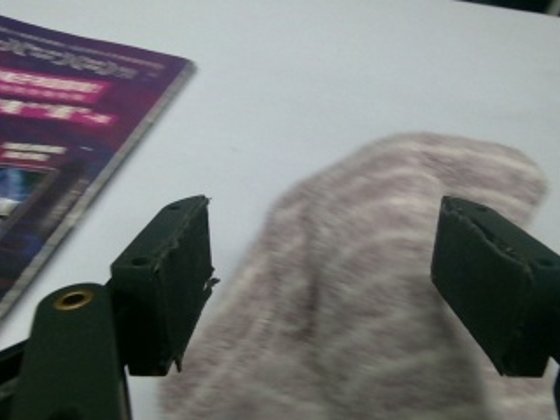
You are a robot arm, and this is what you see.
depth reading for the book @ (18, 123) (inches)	8.7
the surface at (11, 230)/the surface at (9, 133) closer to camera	surface at (11, 230)
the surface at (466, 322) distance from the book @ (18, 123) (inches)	9.8
